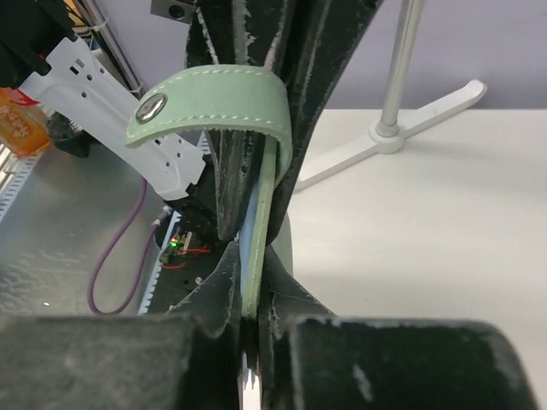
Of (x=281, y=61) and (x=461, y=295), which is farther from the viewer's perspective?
(x=461, y=295)

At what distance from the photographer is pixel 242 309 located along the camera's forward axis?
0.285 feet

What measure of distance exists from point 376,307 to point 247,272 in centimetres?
42.2

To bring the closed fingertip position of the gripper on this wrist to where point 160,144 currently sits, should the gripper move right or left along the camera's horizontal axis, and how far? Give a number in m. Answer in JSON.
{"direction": "left", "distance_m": 0.117}

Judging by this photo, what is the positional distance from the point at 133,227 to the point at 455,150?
1.740 ft

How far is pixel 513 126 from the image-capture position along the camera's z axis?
0.60 m

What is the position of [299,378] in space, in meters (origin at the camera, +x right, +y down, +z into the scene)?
(0.002, 0.015, 0.032)

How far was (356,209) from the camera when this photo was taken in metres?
0.56

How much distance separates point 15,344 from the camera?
0.104 ft

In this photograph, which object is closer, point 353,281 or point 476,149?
point 353,281

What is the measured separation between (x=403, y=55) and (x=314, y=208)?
0.24 m

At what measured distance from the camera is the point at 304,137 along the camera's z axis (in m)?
0.11

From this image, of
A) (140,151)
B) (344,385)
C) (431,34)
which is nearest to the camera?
(344,385)

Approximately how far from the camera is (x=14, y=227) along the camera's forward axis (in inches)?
24.99

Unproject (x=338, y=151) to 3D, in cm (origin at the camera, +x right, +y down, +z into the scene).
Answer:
(10.3, -8.6, 60.1)

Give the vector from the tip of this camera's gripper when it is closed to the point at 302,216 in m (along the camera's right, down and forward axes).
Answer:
(0.052, 0.000, 0.419)

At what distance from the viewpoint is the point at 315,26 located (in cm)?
9.9

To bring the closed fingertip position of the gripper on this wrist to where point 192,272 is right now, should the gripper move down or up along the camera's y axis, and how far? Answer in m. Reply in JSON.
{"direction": "down", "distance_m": 0.082}

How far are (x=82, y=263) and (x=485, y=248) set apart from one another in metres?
0.59

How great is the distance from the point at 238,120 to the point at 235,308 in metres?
0.04

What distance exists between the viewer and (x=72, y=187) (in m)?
0.67

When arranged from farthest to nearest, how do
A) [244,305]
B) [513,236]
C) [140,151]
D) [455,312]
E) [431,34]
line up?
[431,34] > [513,236] > [455,312] > [140,151] > [244,305]

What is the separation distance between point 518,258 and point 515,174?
13.7cm

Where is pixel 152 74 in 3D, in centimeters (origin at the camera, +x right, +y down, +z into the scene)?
(-24.5, -26.3, 73.4)

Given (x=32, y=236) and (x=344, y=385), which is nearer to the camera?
(x=344, y=385)

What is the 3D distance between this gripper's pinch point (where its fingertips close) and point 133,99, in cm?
30.2

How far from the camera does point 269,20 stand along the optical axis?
0.316 feet
